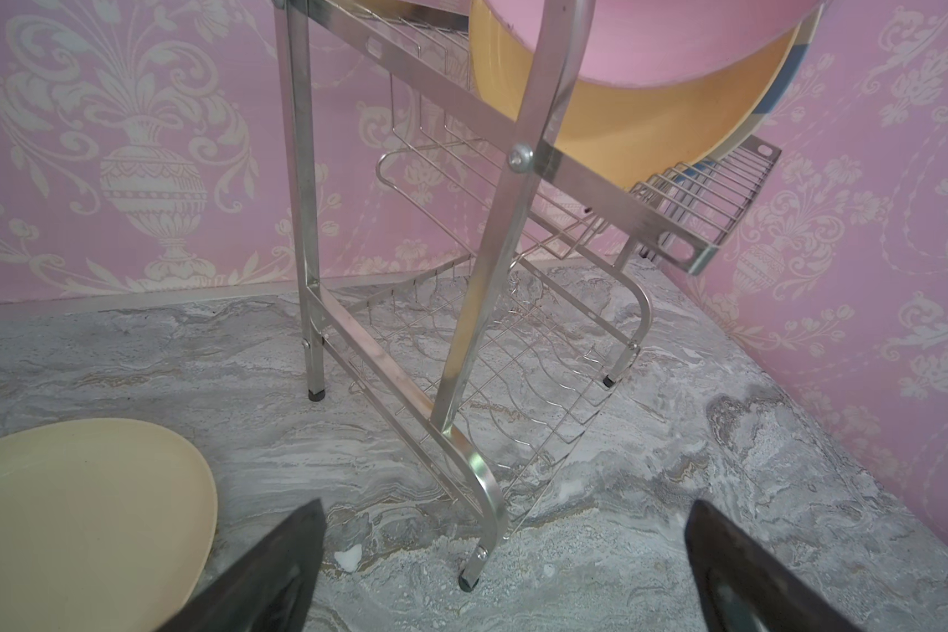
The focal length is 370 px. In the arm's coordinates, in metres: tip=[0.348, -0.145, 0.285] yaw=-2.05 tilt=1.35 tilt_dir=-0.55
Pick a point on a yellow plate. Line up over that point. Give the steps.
Yellow plate: at (628, 130)
Going straight down, the gripper lands: below the picture
Offset right in the picture ≈ 0.077 m
Offset up in the picture ≈ 0.231 m
Picture right, in the arm's axes = (cos(yaw), sin(yaw)) = (cos(-2.05), sin(-2.05)) = (-0.461, -0.887)
Picture up, in the arm's axes = (-sin(yaw), cos(yaw)) = (0.887, -0.461)
Move = offset right × picture right + offset up × picture up = 0.077 × (-0.461, -0.887) + 0.231 × (0.887, -0.461) = (0.169, -0.175) m
Goal = tip + move = (0.348, -0.145) + (0.169, -0.175) = (0.517, -0.320) m
Length of the move = √(0.169² + (-0.175)²) = 0.243 m
Lined up to begin with (within 0.02 m)? 0.243 ≥ 0.02, so no
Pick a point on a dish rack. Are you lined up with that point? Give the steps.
Dish rack: at (484, 382)
Going straight down, the gripper lands: below the picture
Offset right in the picture ≈ 0.063 m
Offset up in the picture ≈ 0.273 m
Picture right, in the arm's axes = (cos(yaw), sin(yaw)) = (cos(-2.05), sin(-2.05)) = (-0.461, -0.887)
Picture up, in the arm's axes = (-sin(yaw), cos(yaw)) = (0.887, -0.461)
Move = offset right × picture right + offset up × picture up = 0.063 × (-0.461, -0.887) + 0.273 × (0.887, -0.461) = (0.213, -0.182) m
Goal = tip + move = (0.348, -0.145) + (0.213, -0.182) = (0.561, -0.327) m
Length of the move = √(0.213² + (-0.182)²) = 0.280 m
Lined up (within 0.02 m)? 0.280 ≥ 0.02, so no
